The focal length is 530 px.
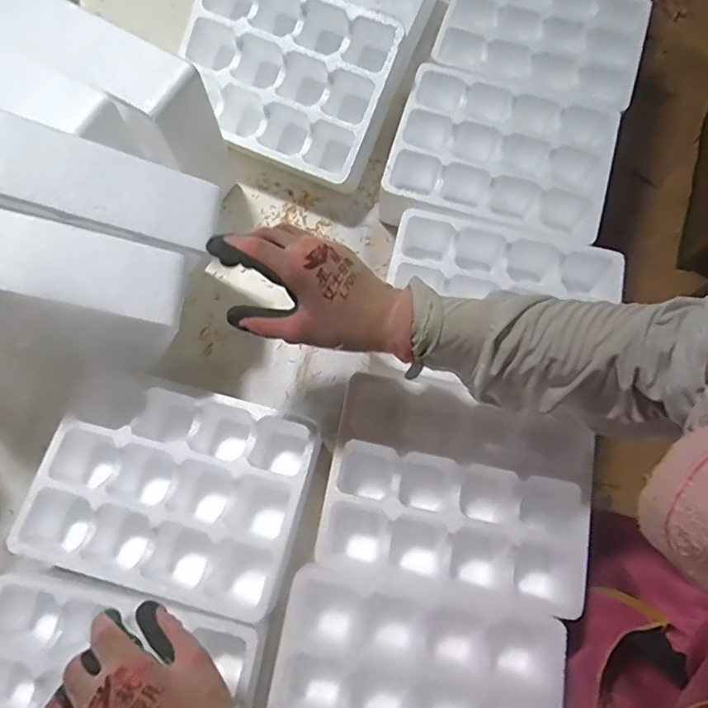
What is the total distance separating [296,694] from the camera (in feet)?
1.61

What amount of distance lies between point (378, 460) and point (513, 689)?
23.6cm

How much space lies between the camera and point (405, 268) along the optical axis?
558 mm

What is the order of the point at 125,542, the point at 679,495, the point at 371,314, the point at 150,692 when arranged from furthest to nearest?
the point at 125,542, the point at 371,314, the point at 150,692, the point at 679,495

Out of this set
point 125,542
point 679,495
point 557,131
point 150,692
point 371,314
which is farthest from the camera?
point 557,131

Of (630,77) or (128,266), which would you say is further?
(630,77)

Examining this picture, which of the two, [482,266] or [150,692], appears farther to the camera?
[482,266]

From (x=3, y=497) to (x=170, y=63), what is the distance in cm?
46.9

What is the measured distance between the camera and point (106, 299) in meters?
0.42

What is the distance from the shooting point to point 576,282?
0.60 metres

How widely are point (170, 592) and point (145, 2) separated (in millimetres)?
789

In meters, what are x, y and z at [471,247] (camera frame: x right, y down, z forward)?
(0.134, -0.121, 0.600)

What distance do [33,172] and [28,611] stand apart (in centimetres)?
41.0

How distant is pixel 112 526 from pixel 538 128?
2.090ft

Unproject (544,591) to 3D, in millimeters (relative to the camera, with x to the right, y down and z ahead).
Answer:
(186, 232, 516)

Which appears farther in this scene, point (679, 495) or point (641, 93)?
point (641, 93)

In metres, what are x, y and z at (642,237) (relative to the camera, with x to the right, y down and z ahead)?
(0.805, -0.326, 1.473)

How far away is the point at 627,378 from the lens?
34.5 cm

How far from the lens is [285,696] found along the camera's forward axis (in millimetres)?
487

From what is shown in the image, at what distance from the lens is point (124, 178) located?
1.447 feet

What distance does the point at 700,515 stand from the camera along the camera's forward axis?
0.19m

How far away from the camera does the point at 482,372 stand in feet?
1.23

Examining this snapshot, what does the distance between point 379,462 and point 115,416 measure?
0.28 metres
